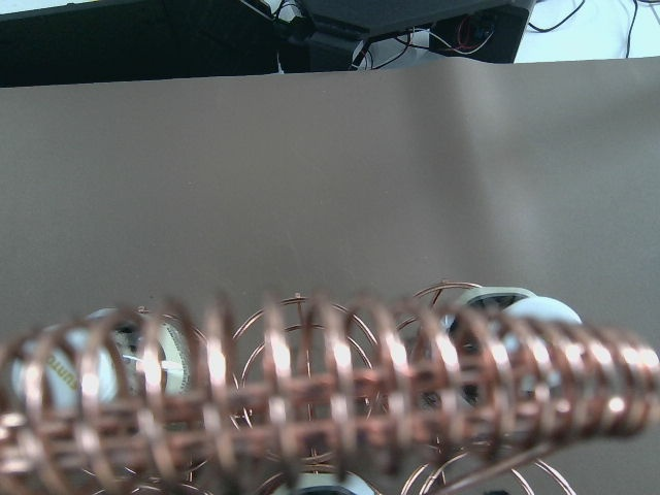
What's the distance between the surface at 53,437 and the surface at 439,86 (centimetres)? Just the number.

45.8

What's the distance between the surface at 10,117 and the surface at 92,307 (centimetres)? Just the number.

23.0

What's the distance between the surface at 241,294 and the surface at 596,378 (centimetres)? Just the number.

29.2

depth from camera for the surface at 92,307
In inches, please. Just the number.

15.2

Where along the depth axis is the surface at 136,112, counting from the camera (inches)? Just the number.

18.5

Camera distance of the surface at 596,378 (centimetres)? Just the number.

14.2

